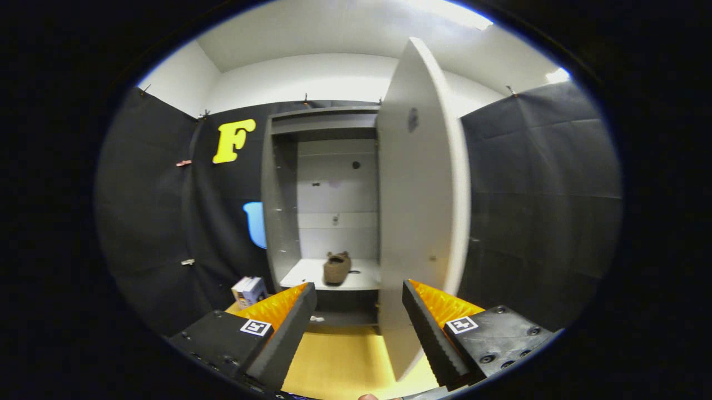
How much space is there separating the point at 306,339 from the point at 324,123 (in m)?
0.863

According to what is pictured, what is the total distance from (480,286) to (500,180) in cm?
66.3

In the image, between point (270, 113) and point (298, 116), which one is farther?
point (270, 113)

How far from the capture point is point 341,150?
760mm

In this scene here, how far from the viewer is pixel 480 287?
2.463 feet

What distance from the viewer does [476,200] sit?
87.1cm

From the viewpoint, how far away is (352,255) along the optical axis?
784 mm

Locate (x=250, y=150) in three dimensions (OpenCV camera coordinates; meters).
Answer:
(-0.590, -0.347, 0.803)

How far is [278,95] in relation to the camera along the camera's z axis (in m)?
0.849

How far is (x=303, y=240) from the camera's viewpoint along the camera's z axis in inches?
30.11

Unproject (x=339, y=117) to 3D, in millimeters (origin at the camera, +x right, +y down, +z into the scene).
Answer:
(-58, -280, 438)

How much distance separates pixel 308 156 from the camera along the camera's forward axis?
2.465ft

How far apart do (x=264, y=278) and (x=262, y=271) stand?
0.163ft

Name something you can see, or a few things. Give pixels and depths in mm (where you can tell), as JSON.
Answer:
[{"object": "yellow floor", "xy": [345, 361]}, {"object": "small white box", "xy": [249, 290], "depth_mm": 509}]

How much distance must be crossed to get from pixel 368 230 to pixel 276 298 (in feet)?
2.229

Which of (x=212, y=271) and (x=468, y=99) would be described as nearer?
(x=212, y=271)

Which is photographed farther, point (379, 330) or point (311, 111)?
point (379, 330)

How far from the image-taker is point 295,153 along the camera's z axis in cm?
71.3
